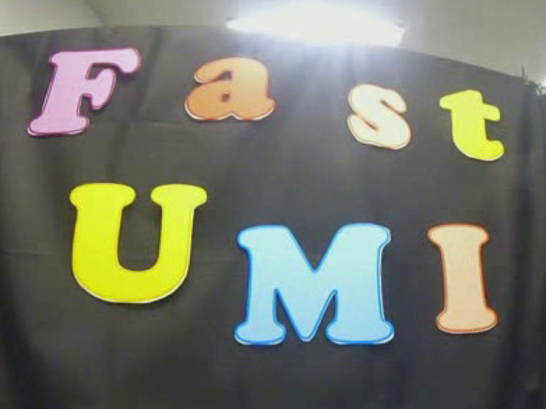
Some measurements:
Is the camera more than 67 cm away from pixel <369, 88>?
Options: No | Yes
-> Yes
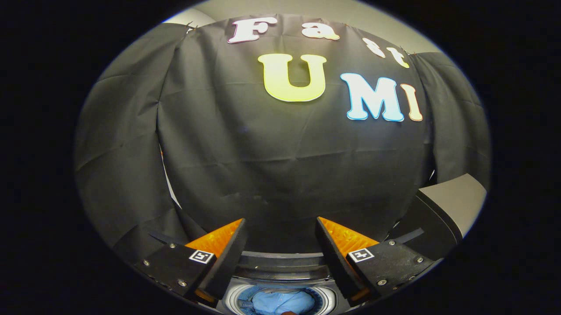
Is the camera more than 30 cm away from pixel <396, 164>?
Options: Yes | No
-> Yes
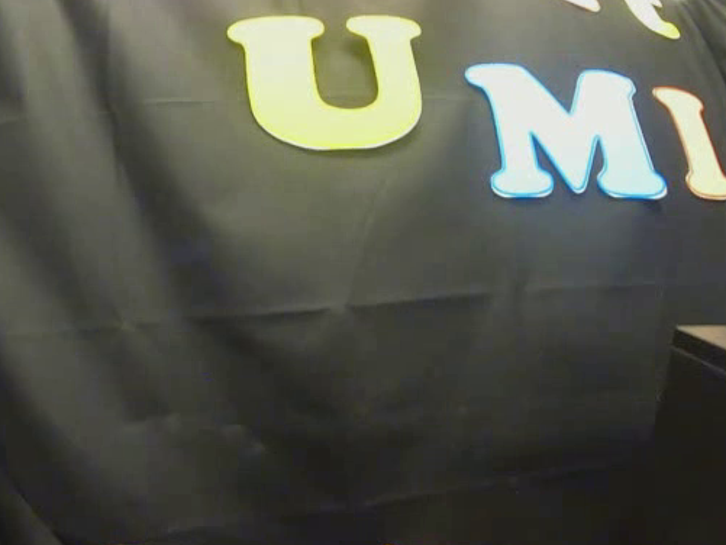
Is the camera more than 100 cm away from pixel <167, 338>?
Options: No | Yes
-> No
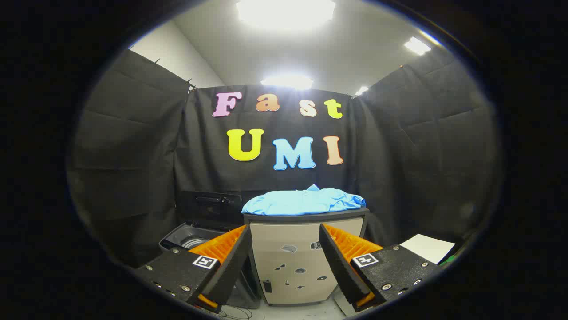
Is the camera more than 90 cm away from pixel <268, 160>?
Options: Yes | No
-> Yes
